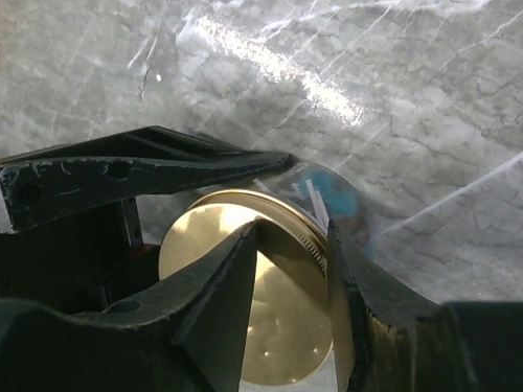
1. The distance from the gripper fingertips to the gold lid @ (289, 342) is what? Tell me briefly.
Distance from the fingertips to the gold lid @ (289, 342): 4.5 centimetres.
